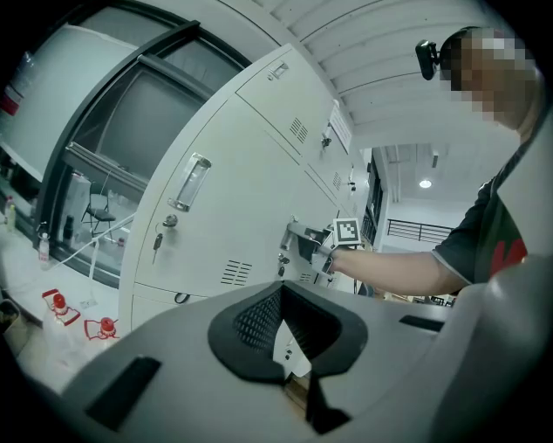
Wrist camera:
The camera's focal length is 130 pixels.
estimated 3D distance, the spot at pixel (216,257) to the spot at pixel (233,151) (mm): 231
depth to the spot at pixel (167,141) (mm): 665
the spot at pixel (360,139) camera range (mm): 1332
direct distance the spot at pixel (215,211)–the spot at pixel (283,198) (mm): 184
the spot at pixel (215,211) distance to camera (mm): 255
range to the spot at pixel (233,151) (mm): 257
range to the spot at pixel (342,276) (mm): 713
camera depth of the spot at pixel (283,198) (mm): 362
